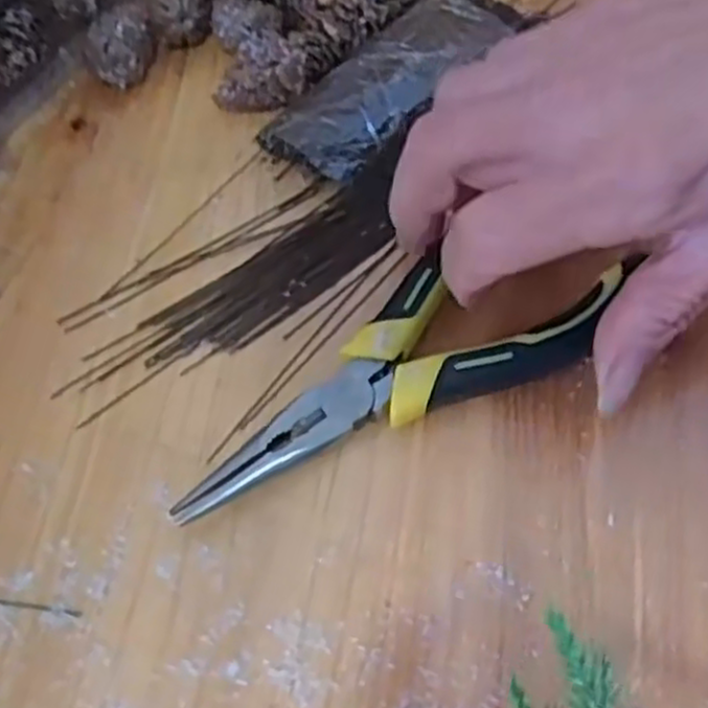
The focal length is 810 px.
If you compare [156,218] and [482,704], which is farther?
[156,218]

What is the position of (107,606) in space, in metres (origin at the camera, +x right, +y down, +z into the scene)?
(-0.069, 0.071, 0.228)

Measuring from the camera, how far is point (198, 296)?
0.274 metres

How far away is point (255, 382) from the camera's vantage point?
0.851 ft

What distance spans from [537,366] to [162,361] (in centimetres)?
11.9

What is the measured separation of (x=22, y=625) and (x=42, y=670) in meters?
0.014

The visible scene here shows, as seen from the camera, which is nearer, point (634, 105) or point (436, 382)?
point (634, 105)

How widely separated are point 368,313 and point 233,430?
0.191ft

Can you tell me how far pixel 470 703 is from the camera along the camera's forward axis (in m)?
0.214

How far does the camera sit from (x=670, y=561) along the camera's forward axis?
0.754 ft

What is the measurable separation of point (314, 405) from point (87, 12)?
0.183m

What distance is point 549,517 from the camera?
0.774 ft

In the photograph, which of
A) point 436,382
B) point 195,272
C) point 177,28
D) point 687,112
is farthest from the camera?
point 177,28

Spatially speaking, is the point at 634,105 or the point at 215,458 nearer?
the point at 634,105

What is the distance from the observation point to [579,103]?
0.686 ft

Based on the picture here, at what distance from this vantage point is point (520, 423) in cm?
24.9

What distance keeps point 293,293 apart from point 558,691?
14.5 cm

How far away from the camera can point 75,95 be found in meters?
0.319

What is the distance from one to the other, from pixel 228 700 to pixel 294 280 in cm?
13.2

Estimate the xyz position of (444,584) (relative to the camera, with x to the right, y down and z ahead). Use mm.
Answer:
(26, 65, 228)

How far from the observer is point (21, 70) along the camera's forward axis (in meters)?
0.300

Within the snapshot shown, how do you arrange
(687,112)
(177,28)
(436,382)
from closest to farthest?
(687,112) < (436,382) < (177,28)

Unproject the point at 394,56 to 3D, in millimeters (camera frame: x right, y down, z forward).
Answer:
(15, -109, 298)
